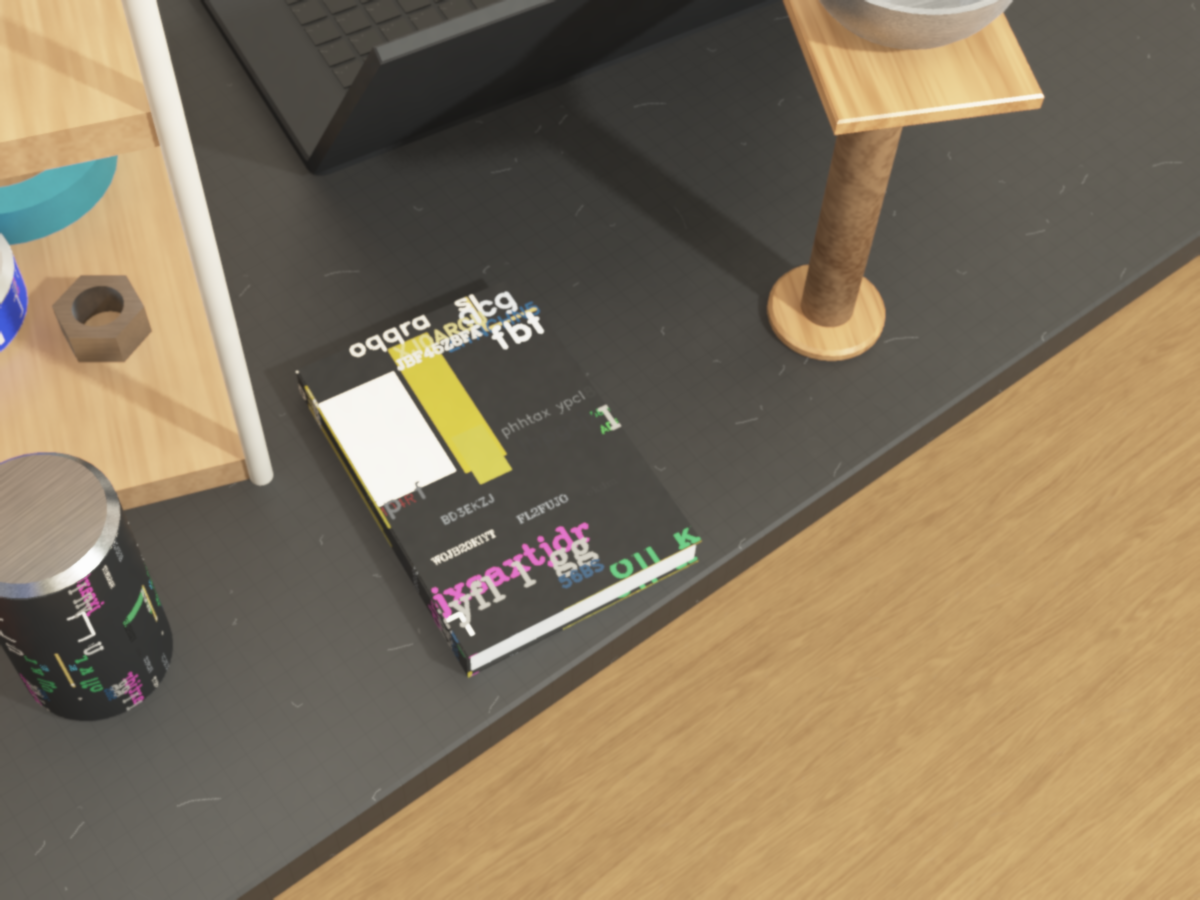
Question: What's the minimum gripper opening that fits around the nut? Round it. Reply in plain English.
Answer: roughly 0.04 m

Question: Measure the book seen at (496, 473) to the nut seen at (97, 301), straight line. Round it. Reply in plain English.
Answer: I'd say 0.22 m.

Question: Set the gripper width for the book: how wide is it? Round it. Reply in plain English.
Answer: I'd say 0.12 m.

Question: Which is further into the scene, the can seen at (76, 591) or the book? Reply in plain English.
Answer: the book

